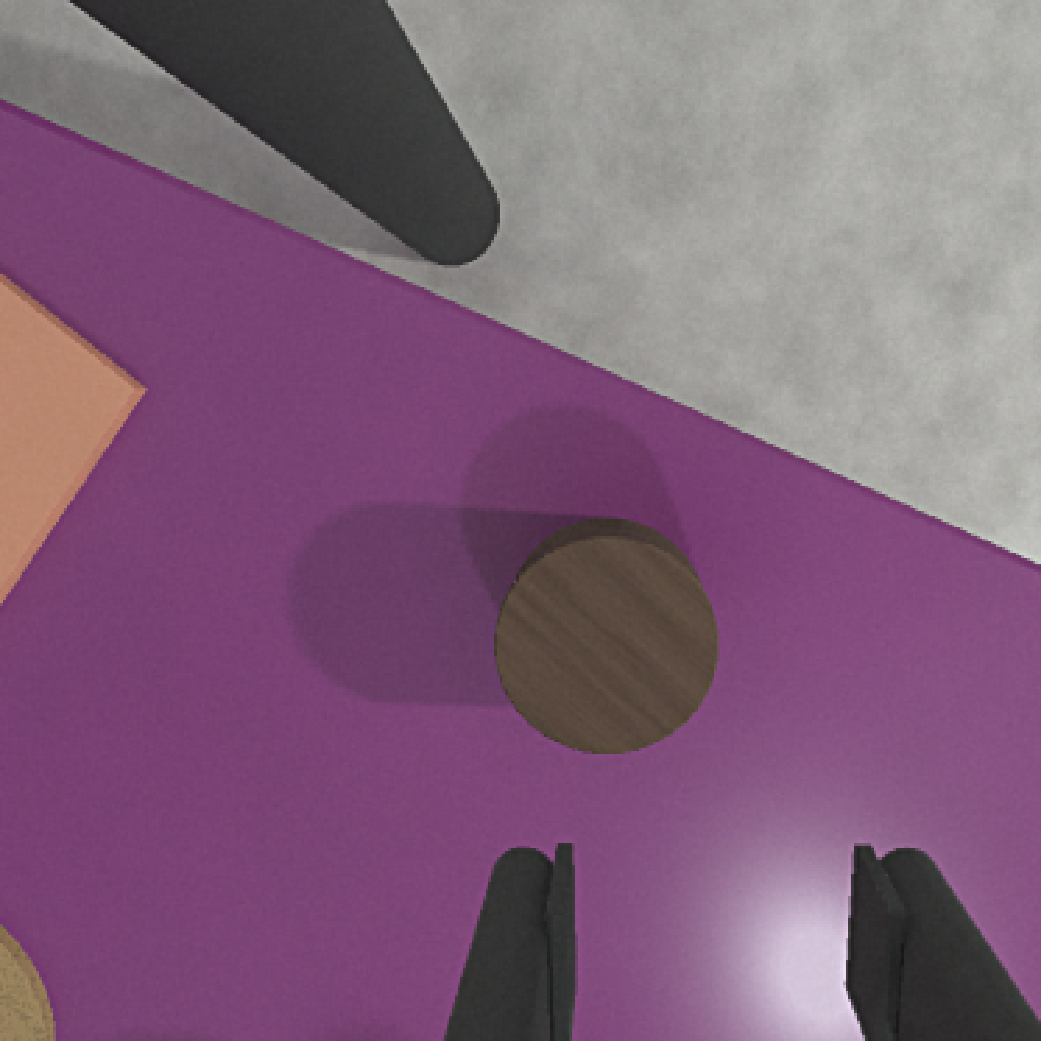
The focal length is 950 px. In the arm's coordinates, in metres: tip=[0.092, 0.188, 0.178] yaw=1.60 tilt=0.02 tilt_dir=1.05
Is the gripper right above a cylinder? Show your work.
Cylinder: pixel (607, 637)
Spot straight below the gripper: (670, 697)
Error right in the picture: about -0.013 m
Error up in the picture: about 0.013 m
Picture right, in the arm's axes = (cos(yaw), sin(yaw)) = (cos(1.60), sin(1.60)) = (-0.029, 1.000)
Picture up, in the arm's axes = (-sin(yaw), cos(yaw)) = (-1.000, -0.029)
Move = error right * picture right + error up * picture up = -0.013 * (-0.029, 1.000) + 0.013 * (-1.000, -0.029) = (-0.013, -0.013) m
New position = tip + move = (0.092, 0.188) + (-0.013, -0.013) = (0.079, 0.175) m
Distance to move = sqrt((-0.013)^2 + (-0.013)^2) = 0.018 m
Lined up (within 0.02 m)? 0.018 < 0.02, so yes
